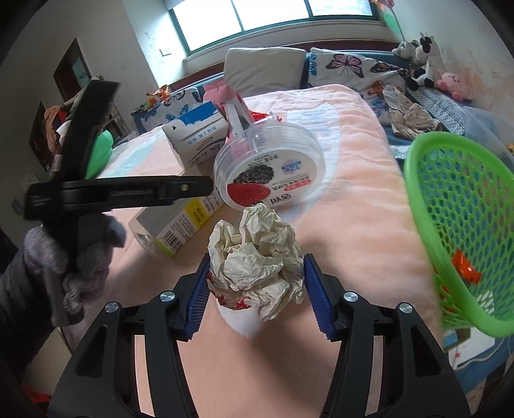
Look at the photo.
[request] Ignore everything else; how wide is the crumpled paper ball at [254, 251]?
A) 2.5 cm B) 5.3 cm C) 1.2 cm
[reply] B)
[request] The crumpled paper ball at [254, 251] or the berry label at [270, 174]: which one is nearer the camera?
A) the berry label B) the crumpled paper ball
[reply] B)
